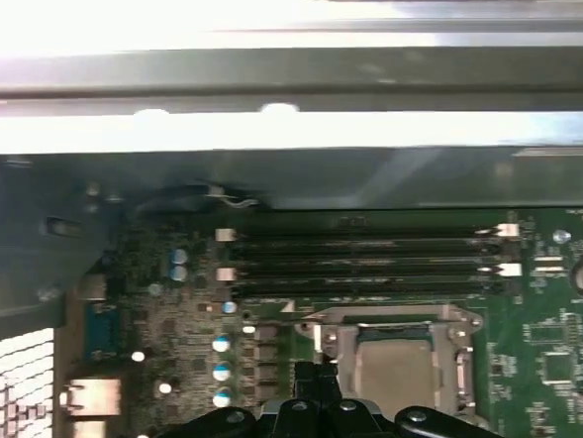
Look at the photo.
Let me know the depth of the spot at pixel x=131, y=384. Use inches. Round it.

It's about 8 in away.

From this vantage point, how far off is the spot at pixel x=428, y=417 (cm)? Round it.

The camera is 10 cm from the spot at pixel x=428, y=417.

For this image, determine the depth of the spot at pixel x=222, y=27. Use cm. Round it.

The camera is 26 cm from the spot at pixel x=222, y=27.

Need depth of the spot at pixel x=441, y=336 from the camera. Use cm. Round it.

Estimated at 21 cm.

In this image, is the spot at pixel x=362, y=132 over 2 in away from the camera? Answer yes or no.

Yes

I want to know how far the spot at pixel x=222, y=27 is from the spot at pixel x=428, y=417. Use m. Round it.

I get 0.25 m.

